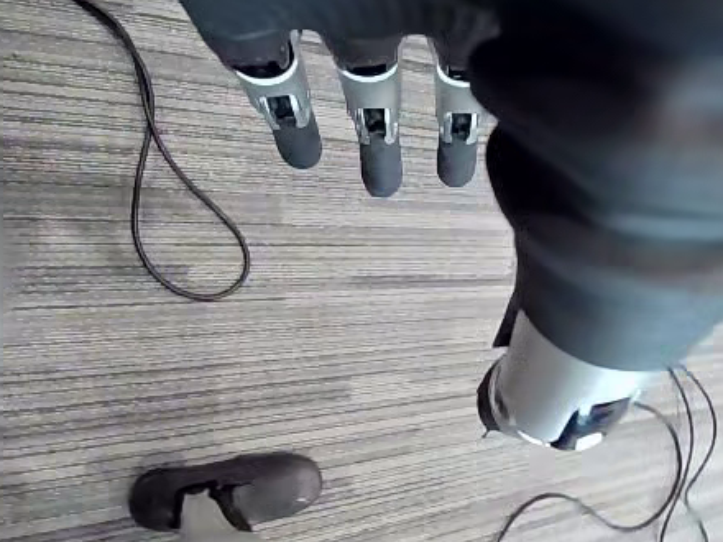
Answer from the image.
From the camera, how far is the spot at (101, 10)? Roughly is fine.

54 cm

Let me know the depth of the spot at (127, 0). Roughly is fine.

55 cm

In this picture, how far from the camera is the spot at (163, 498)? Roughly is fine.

55 cm

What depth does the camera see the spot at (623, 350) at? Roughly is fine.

8 cm

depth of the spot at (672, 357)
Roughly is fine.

9 cm

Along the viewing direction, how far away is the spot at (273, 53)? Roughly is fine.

12 cm

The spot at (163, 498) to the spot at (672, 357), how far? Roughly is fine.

57 cm

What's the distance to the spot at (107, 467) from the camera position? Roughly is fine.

56 cm

